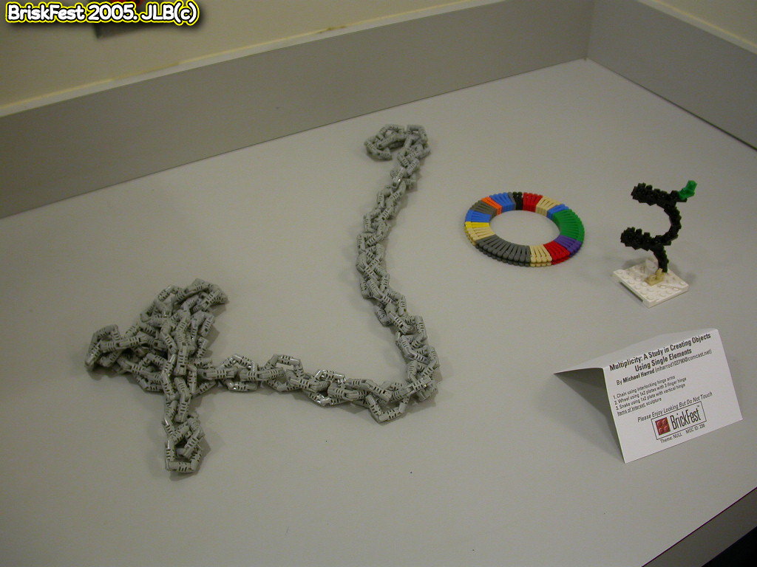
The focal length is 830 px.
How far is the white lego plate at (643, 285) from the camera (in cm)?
74.9
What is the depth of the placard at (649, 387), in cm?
62.7
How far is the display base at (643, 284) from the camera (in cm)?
74.9
